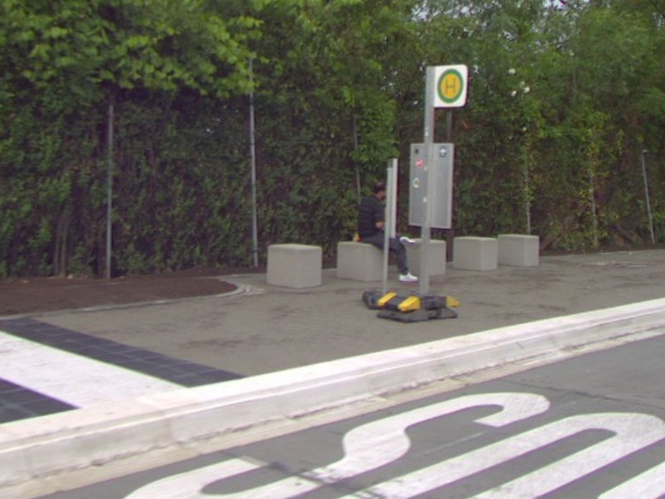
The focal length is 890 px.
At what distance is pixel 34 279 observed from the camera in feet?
33.8

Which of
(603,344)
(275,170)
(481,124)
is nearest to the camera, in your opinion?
(603,344)

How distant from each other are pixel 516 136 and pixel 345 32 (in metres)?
5.82

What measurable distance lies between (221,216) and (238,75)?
196 centimetres

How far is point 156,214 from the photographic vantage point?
475 inches

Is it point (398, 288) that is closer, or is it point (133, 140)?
point (398, 288)

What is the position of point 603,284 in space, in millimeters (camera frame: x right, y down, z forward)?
(3558, 413, 13184)

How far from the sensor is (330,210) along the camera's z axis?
48.4 ft

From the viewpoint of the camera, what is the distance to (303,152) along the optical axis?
577 inches

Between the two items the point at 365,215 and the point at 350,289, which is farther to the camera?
the point at 365,215

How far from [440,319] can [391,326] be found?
83 centimetres

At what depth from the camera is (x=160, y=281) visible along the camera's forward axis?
34.4ft

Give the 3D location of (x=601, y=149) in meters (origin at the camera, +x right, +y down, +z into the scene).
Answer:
(5.64, -2.11, 20.78)

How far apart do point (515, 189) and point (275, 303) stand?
392 inches

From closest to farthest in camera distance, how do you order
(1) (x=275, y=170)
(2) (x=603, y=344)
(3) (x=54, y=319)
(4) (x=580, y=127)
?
(3) (x=54, y=319), (2) (x=603, y=344), (1) (x=275, y=170), (4) (x=580, y=127)

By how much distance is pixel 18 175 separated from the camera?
10286mm

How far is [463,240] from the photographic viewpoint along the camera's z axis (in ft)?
49.9

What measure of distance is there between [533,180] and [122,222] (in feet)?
32.7

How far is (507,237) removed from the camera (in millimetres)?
16335

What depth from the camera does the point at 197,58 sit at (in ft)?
39.9

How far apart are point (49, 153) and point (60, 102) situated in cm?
63

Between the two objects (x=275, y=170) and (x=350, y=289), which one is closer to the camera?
(x=350, y=289)

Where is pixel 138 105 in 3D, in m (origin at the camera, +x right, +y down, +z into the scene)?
(-2.58, -1.84, 11.63)
